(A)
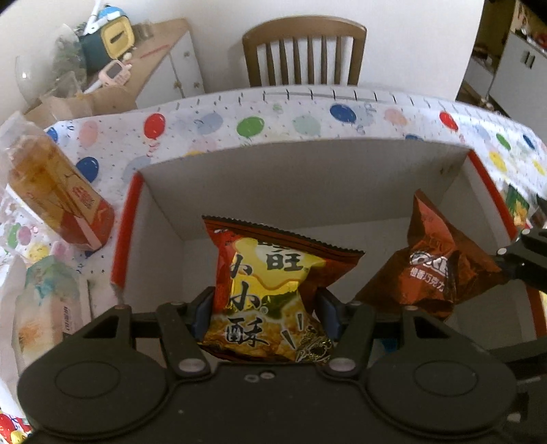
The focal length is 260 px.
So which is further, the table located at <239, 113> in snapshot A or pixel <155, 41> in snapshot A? pixel <155, 41> in snapshot A
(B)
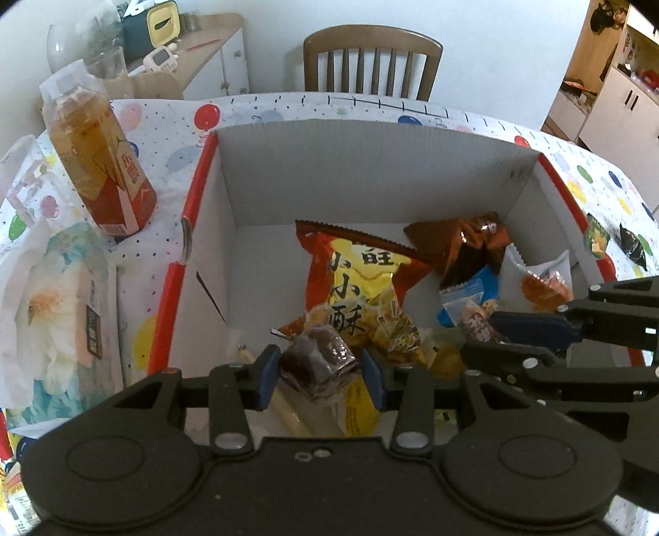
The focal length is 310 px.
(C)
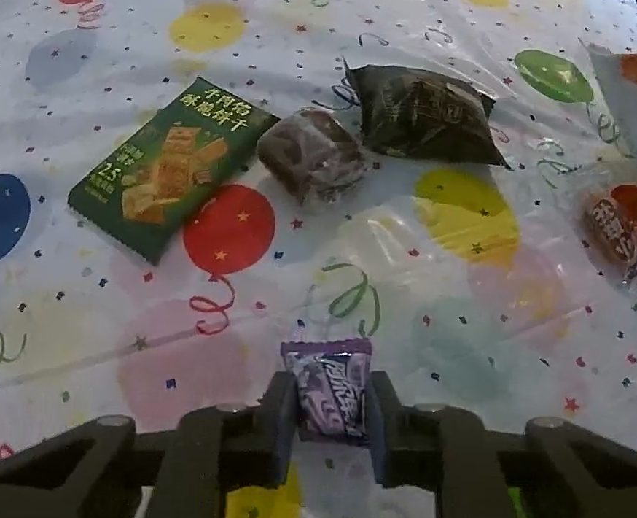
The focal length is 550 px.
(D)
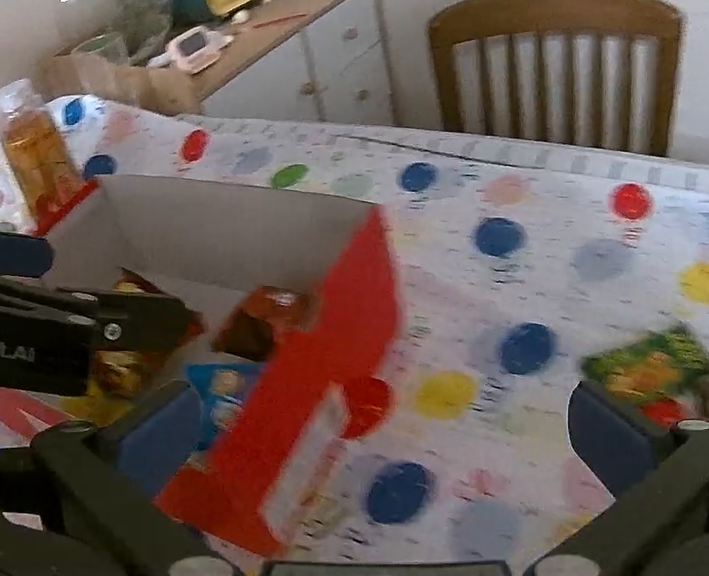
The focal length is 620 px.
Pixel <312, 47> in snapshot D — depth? 41.4 inches
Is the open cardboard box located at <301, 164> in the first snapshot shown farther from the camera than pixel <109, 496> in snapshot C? yes
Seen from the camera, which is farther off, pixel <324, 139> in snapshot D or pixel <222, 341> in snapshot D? pixel <324, 139> in snapshot D
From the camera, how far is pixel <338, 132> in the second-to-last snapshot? 8.1 inches
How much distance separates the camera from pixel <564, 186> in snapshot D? 21.9 inches
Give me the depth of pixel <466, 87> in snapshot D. 42.2 inches
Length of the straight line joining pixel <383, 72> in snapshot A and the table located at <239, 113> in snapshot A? 36.8 inches
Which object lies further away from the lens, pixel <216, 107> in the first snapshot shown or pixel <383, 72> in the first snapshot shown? pixel <383, 72> in the first snapshot shown
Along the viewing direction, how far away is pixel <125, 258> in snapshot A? 5.4 inches
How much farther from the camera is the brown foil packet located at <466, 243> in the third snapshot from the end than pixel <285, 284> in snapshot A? 3.8 inches
